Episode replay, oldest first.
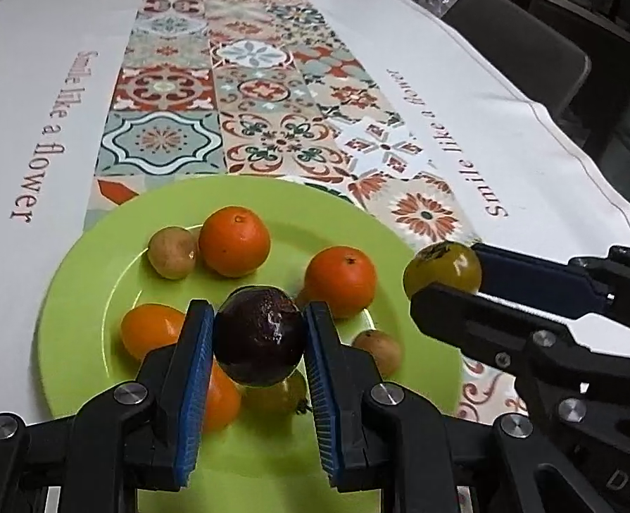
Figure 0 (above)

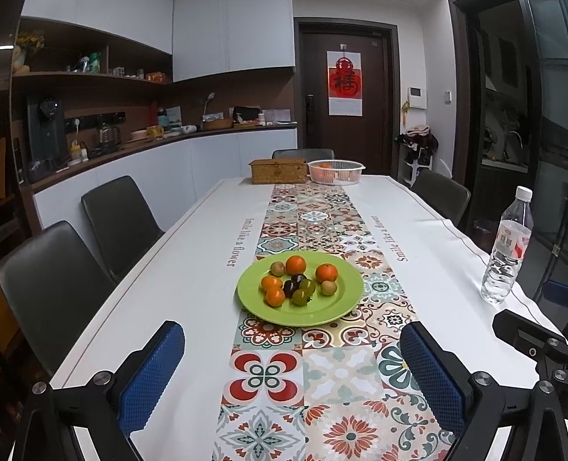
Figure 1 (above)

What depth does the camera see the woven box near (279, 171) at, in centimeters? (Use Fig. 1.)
116.9
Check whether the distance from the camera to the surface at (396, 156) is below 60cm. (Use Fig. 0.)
Yes.
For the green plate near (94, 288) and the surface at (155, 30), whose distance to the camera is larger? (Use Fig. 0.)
surface at (155, 30)
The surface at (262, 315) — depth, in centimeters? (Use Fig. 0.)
11.1
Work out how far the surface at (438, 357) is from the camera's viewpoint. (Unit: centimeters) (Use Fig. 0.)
22.5
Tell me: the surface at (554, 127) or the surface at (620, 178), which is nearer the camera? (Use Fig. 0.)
surface at (554, 127)
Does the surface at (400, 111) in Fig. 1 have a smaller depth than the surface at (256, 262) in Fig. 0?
No.
